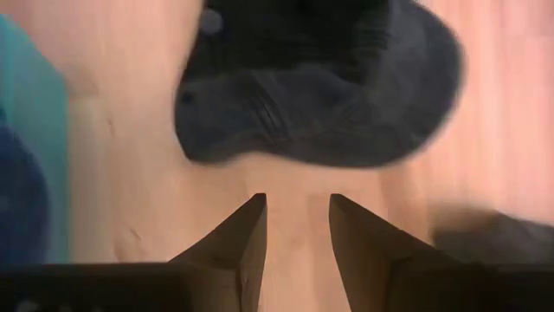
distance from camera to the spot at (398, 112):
7.9 in
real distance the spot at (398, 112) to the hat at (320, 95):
2.7 in
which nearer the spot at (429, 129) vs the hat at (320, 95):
the hat at (320, 95)
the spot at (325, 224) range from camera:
8.8 in
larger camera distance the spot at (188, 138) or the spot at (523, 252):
the spot at (523, 252)
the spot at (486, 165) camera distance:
10.4 in
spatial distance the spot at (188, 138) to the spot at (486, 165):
10.7 in
